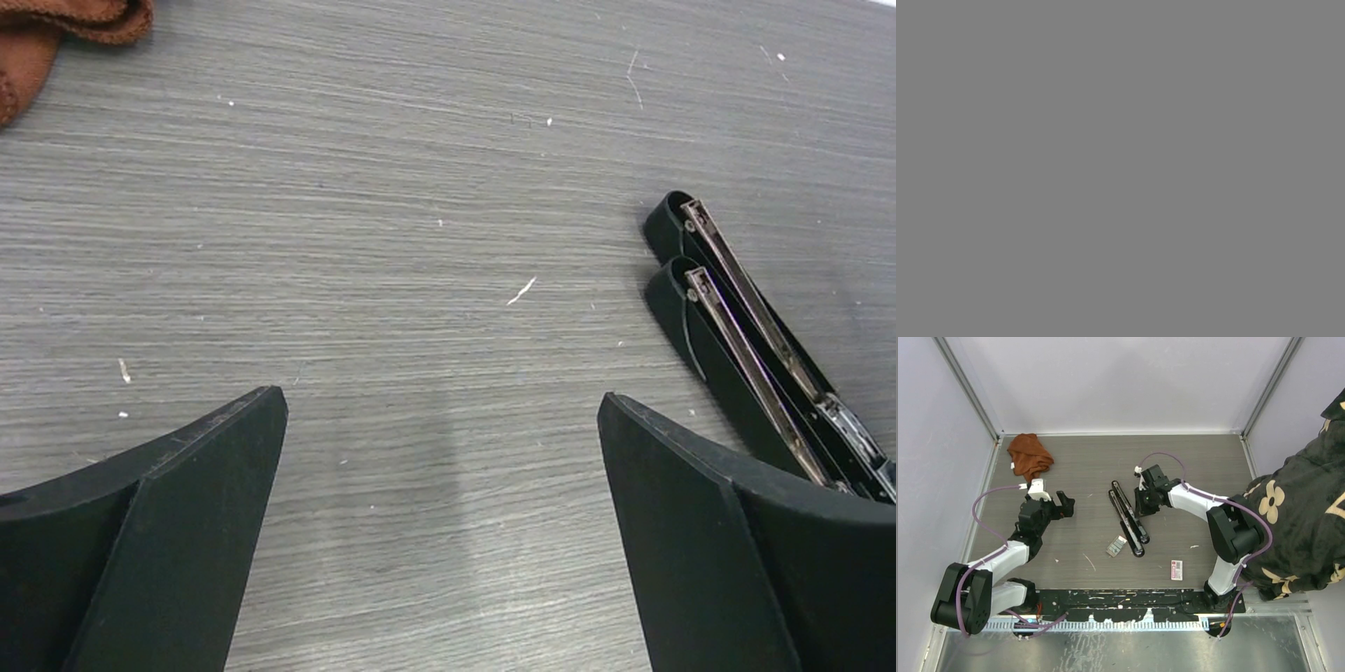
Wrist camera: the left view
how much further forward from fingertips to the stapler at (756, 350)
roughly 10.6 cm
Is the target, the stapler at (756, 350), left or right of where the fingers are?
right
